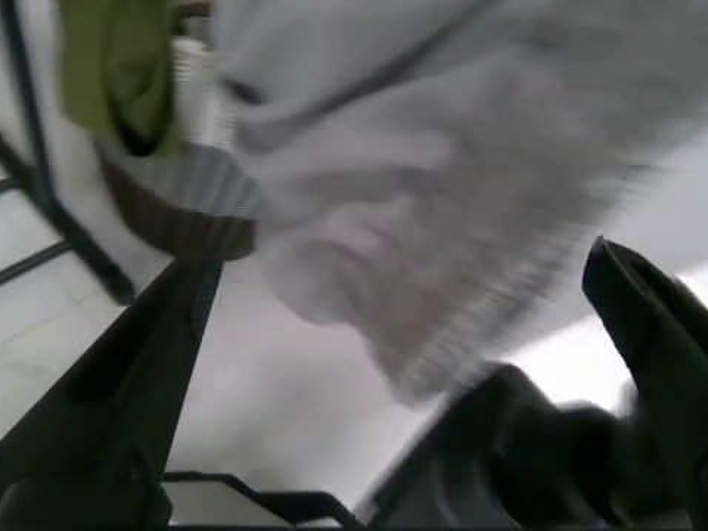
1. Which of these is closer to the viewer: pixel (214, 365) or pixel (130, 44)? Answer in a sentence.
Comparing how far pixel (214, 365) and pixel (130, 44) are from the camera, the nearer is pixel (130, 44).
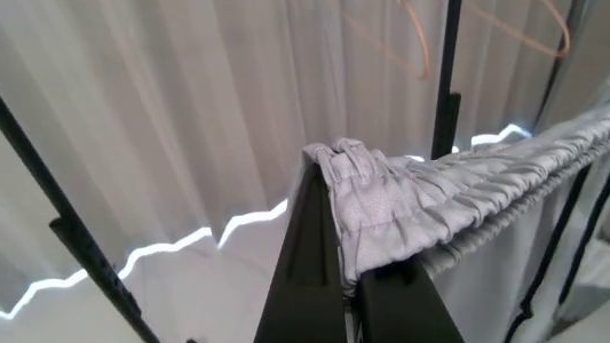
2. Which of these is closer to the viewer: pixel (70, 314) or pixel (150, 22)? Answer in a sentence.
Comparing how far pixel (70, 314) and pixel (150, 22) are from the camera, the nearer is pixel (150, 22).
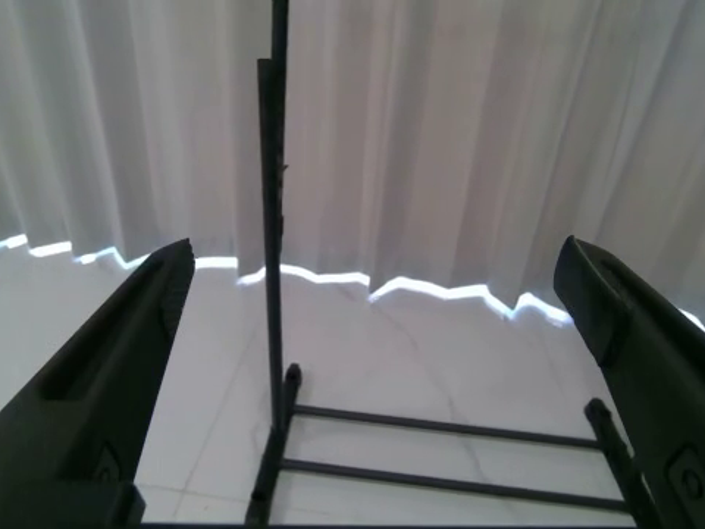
3. Which of these is closer to the viewer: pixel (132, 254) or pixel (629, 372)? Answer in a sentence.
Comparing how far pixel (132, 254) and pixel (629, 372) are from the camera, the nearer is pixel (629, 372).
